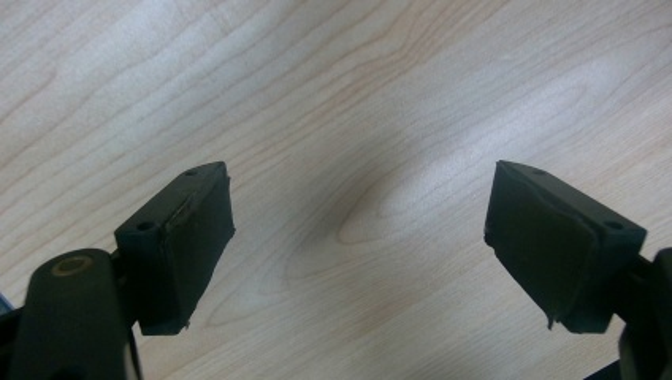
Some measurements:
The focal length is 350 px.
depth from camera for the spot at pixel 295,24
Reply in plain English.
I'd say 14.2 centimeters.
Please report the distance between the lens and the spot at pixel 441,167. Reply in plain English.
Close to 15.3 centimeters.
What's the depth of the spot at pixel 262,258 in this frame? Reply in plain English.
Roughly 15.9 centimeters from the viewpoint.
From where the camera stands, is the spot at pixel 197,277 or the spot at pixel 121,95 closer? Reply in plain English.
It looks like the spot at pixel 197,277 is nearer.
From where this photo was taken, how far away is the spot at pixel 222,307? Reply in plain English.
Somewhere near 16.3 centimeters.
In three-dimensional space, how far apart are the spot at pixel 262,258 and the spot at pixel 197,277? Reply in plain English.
Roughly 7.8 centimeters.
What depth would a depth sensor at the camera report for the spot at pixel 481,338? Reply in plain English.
About 16.7 centimeters from the camera.
